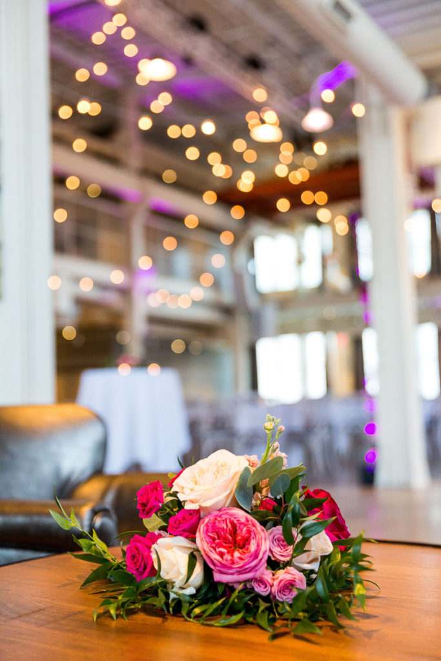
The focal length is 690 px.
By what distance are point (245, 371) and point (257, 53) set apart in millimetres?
8960

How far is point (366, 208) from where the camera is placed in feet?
23.0

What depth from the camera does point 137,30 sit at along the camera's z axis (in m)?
7.22

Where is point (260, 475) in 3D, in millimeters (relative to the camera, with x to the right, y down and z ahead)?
(56, 201, 962)

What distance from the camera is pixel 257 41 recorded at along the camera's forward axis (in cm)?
762

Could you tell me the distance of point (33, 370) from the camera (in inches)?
141

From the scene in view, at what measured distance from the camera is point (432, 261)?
13742mm

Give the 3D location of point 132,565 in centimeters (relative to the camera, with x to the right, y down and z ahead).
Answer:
(-13, 35, 102)

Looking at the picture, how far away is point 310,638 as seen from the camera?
908mm

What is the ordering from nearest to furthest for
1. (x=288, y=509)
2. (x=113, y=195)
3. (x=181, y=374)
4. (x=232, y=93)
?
(x=288, y=509)
(x=232, y=93)
(x=113, y=195)
(x=181, y=374)

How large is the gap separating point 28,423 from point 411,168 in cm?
576

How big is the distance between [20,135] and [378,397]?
14.4 ft

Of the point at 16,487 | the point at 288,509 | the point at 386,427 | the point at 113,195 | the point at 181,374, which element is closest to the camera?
the point at 288,509

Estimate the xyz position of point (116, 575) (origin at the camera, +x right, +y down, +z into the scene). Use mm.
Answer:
(-153, 361, 1022)

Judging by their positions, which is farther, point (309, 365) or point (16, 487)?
point (309, 365)

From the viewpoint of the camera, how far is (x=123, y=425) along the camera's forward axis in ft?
16.4

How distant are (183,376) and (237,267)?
2.83m

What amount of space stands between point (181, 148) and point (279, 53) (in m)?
5.86

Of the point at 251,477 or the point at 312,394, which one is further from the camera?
the point at 312,394

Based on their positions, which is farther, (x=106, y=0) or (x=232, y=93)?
(x=232, y=93)

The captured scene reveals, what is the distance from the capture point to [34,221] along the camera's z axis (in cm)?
366

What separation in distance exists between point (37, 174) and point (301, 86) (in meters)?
6.09

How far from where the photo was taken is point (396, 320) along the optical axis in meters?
6.75
